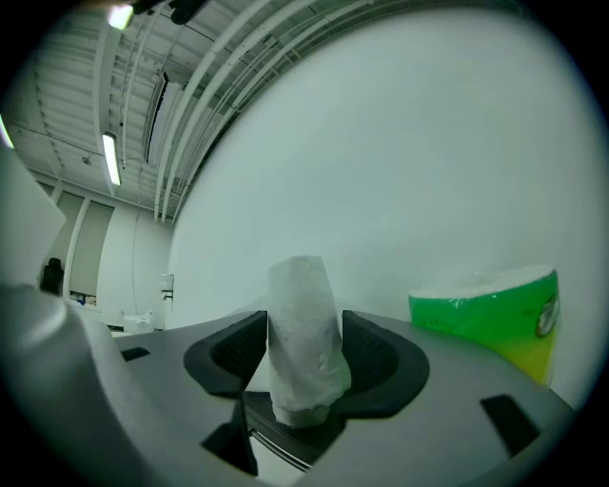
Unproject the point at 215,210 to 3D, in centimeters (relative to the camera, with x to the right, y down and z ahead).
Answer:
(-34.6, -12.4, 51.8)

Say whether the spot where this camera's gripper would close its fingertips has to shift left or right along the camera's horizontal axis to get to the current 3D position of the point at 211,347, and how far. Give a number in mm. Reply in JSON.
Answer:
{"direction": "left", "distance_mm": 29}

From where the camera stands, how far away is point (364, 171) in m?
0.162

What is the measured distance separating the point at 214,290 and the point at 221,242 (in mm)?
146

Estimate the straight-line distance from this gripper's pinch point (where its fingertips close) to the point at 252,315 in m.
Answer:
0.033

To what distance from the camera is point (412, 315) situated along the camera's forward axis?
0.225ft

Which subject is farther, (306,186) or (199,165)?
(199,165)

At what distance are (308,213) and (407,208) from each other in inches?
4.98

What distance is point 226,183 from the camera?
0.510 meters

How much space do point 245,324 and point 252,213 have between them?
0.276 metres

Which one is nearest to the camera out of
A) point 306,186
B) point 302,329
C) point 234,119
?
point 302,329

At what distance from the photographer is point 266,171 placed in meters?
0.316

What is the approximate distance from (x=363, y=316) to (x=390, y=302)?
6.5cm

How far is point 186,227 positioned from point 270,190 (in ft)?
4.169

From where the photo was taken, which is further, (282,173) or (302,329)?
(282,173)

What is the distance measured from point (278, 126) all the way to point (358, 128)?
286 millimetres

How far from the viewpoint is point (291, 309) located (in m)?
0.093

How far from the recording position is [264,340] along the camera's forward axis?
9.1cm

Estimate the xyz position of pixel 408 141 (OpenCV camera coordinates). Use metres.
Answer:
(0.129, -0.122, 0.130)

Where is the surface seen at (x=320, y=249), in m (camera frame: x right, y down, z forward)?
(0.023, 0.010, 0.180)

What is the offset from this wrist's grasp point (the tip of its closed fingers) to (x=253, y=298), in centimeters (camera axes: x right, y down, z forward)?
(-8.2, 5.1, 14.1)

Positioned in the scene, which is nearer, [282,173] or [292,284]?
[292,284]

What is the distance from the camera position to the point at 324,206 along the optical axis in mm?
190

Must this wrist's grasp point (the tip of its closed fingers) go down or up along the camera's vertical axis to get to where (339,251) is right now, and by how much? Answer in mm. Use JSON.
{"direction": "up", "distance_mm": 41}

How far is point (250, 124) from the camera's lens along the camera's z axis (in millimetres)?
572

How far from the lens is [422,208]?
11.4 cm

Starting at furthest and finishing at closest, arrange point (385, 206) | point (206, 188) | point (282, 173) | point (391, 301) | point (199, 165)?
point (199, 165) > point (206, 188) > point (282, 173) > point (385, 206) > point (391, 301)
